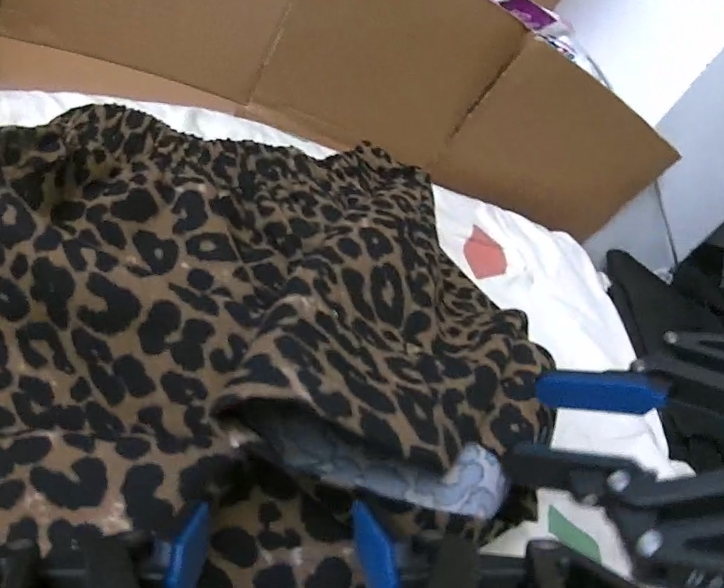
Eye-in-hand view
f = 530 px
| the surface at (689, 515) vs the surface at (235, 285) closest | surface at (689, 515) |
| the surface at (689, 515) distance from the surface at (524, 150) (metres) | 0.42 |
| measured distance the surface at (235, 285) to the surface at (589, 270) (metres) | 0.44 |
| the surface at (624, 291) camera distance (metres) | 0.59 |
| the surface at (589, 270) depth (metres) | 0.55 |
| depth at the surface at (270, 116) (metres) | 0.48 |
